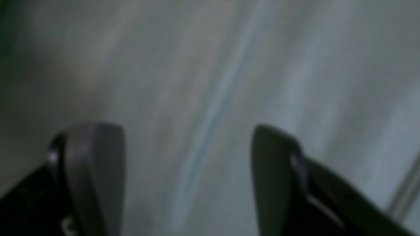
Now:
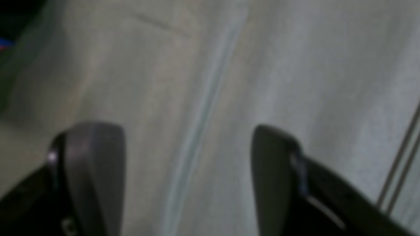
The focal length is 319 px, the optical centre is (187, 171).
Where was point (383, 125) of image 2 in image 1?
[417, 112]
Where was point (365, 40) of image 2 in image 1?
[410, 21]
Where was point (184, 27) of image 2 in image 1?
out of view
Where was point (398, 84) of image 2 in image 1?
out of view
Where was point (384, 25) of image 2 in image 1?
out of view
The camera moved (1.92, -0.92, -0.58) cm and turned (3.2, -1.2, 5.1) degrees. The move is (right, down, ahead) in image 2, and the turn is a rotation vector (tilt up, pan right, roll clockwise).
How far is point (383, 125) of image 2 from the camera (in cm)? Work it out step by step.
In image 1: (417, 112)
Lens distortion: small
Without the rotation = (417, 112) rotated by (-3.2, 1.2, -5.1) degrees = (419, 109)
Shift in x = 419 - 383 = 36 px
Pixels from centre = 419 - 187 = 232 px
Depth = (focal length · move right - pixels from centre · move ahead) / shift = (319 · 1.92 - 232 · (-0.58)) / 36 = (612.48 - (-134.56)) / 36 = 747.04 / 36 = 20.8 cm
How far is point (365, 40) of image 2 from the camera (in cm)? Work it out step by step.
In image 1: (410, 21)
Lens distortion: small
Without the rotation = (410, 21) rotated by (-3.2, 1.2, -5.1) degrees = (401, 21)
Shift in x = 401 - 365 = 36 px
Pixels from centre = 401 - 187 = 214 px
Depth = (focal length · move right - pixels from centre · move ahead) / shift = (319 · 1.92 - 214 · (-0.58)) / 36 = (612.48 - (-124.12)) / 36 = 736.6 / 36 = 20.5 cm
